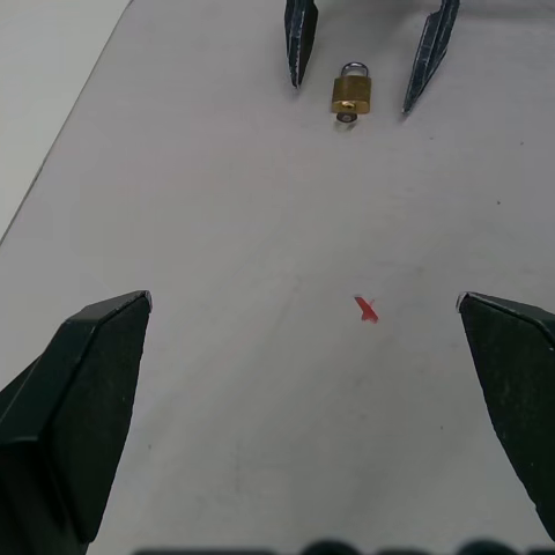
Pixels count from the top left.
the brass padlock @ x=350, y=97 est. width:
22 millimetres
